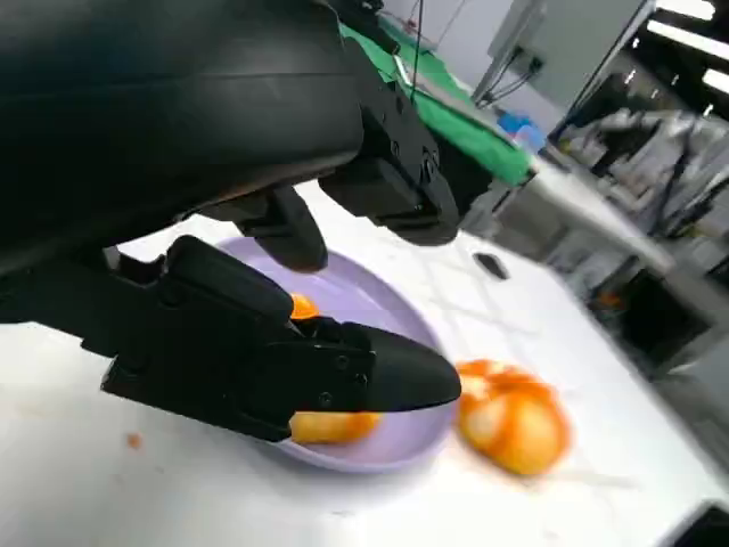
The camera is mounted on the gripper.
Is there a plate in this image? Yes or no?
Yes
